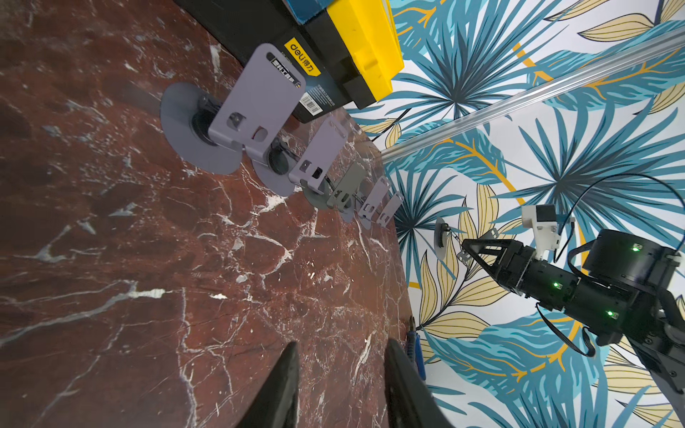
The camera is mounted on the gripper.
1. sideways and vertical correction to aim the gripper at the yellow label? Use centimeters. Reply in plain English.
I'd say 5.7 centimeters to the left and 12.5 centimeters up.
